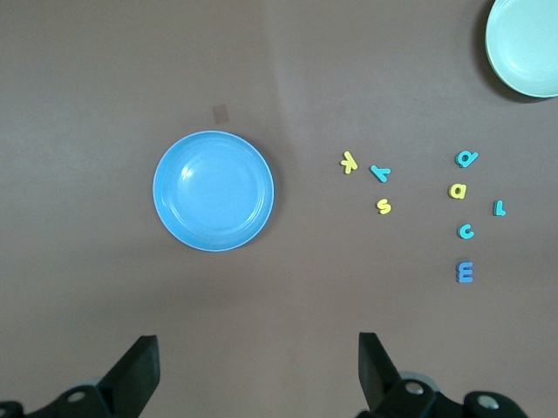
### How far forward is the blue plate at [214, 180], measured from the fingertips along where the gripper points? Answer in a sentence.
The approach depth from the fingertips to the blue plate at [214, 180] is about 16.2 inches.

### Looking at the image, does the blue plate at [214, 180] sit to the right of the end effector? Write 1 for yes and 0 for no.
0

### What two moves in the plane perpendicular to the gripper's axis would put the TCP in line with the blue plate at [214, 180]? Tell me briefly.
It's 4.1 inches left and 3.2 inches up.

